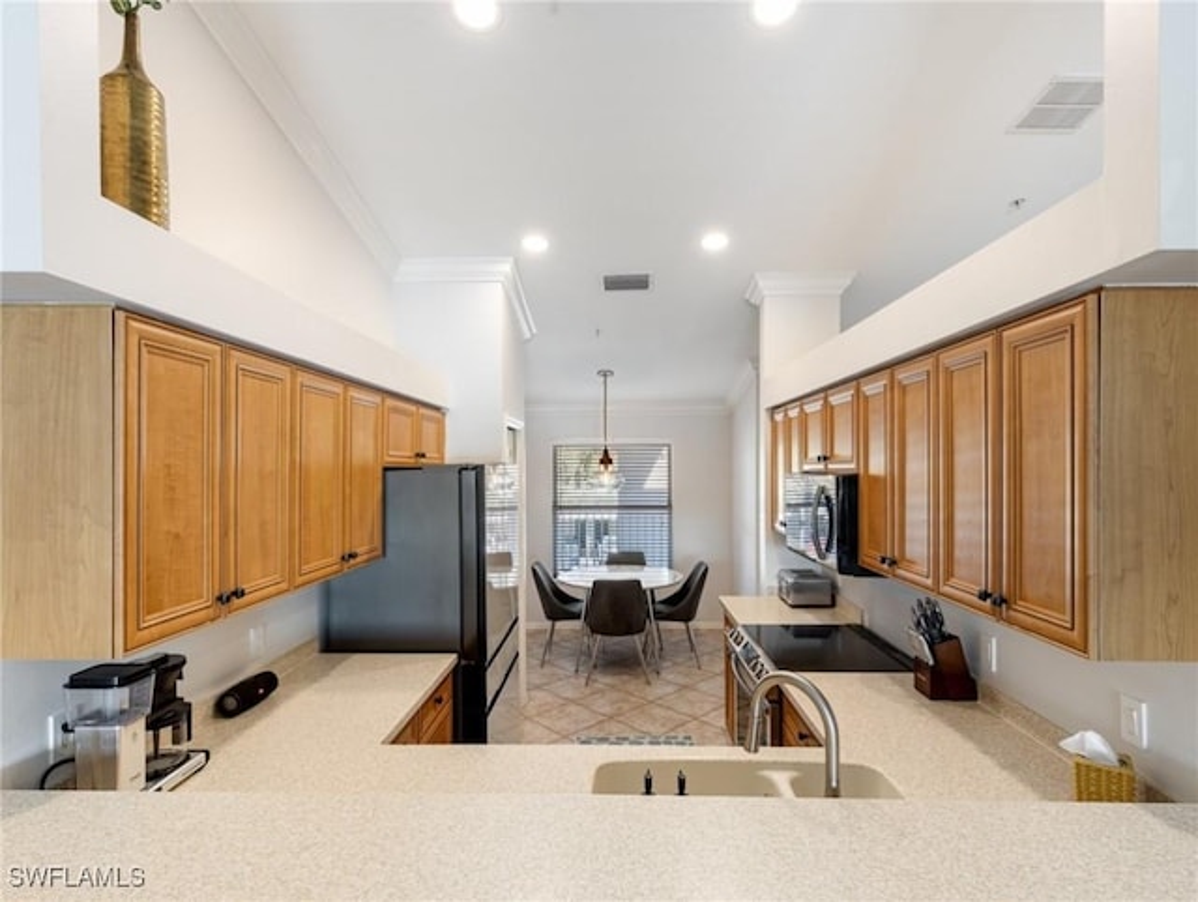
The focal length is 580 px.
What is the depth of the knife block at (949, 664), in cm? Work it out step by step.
Opposite edges: (950, 634), (950, 701)
Physical size ≈ 24.2 cm
Apparent size = 701 - 634 = 67 px
Depth = focal length * physical size / apparent size = 580 * 24.2 / 67 = 209.5 cm
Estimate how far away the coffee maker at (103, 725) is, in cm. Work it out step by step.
Opposite edges: (108, 662), (108, 790)
Physical size ≈ 29.6 cm
Apparent size = 790 - 662 = 128 px
Depth = focal length * physical size / apparent size = 580 * 29.6 / 128 = 134.1 cm
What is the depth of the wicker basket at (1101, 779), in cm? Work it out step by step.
Opposite edges: (1073, 780), (1138, 780)
Physical size ≈ 14.7 cm
Apparent size = 1138 - 1073 = 65 px
Depth = focal length * physical size / apparent size = 580 * 14.7 / 65 = 131.2 cm
